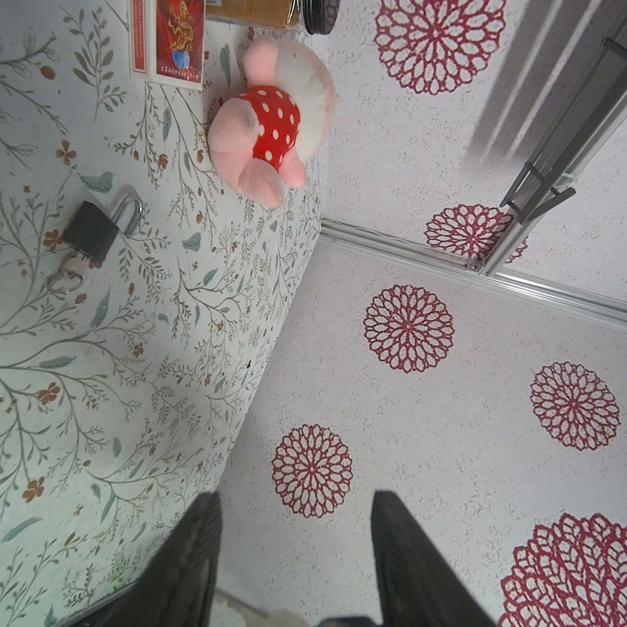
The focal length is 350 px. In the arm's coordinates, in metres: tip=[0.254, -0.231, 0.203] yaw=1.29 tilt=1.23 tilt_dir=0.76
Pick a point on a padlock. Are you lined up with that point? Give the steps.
Padlock: at (92, 231)
Going straight down, the gripper lands: left of the picture
Offset right in the picture ≈ 0.100 m
Offset up in the picture ≈ -0.058 m
Picture right, in the arm's axes = (cos(yaw), sin(yaw)) = (cos(1.29), sin(1.29)) = (0.277, 0.961)
Picture up, in the arm's axes = (-sin(yaw), cos(yaw)) = (-0.961, 0.277)
Move = offset right * picture right + offset up * picture up = 0.100 * (0.277, 0.961) + (-0.058) * (-0.961, 0.277) = (0.083, 0.080) m
Goal = tip + move = (0.254, -0.231) + (0.083, 0.080) = (0.337, -0.151) m
Distance to move = sqrt(0.083^2 + 0.080^2) = 0.115 m
Lined up (within 0.02 m)? 0.115 >= 0.02, so no
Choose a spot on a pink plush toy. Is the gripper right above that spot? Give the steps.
Pink plush toy: at (269, 127)
Going straight down, the gripper lands: left of the picture
Offset right in the picture ≈ 0.275 m
Offset up in the picture ≈ -0.070 m
Picture right, in the arm's axes = (cos(yaw), sin(yaw)) = (cos(1.29), sin(1.29)) = (0.277, 0.961)
Picture up, in the arm's axes = (-sin(yaw), cos(yaw)) = (-0.961, 0.277)
Move = offset right * picture right + offset up * picture up = 0.275 * (0.277, 0.961) + (-0.070) * (-0.961, 0.277) = (0.143, 0.245) m
Goal = tip + move = (0.254, -0.231) + (0.143, 0.245) = (0.397, 0.014) m
Distance to move = sqrt(0.143^2 + 0.245^2) = 0.284 m
Lined up (within 0.02 m)? 0.284 >= 0.02, so no
